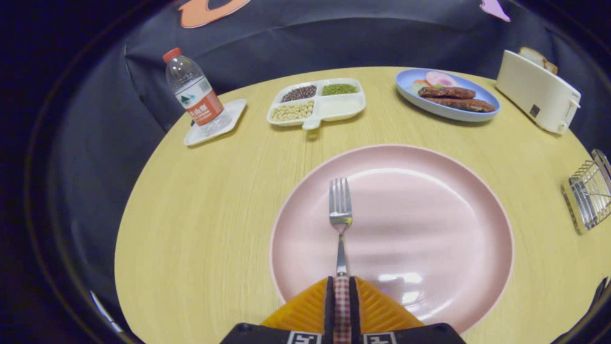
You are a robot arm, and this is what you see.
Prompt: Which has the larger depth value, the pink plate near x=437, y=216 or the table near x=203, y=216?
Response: table

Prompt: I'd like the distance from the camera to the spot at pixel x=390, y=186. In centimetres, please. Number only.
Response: 17.7

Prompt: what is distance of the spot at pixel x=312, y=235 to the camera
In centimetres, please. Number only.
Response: 16.3

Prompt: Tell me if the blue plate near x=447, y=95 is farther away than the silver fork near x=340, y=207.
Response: Yes

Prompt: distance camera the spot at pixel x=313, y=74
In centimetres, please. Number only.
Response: 46.6

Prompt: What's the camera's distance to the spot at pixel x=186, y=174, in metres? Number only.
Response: 0.296

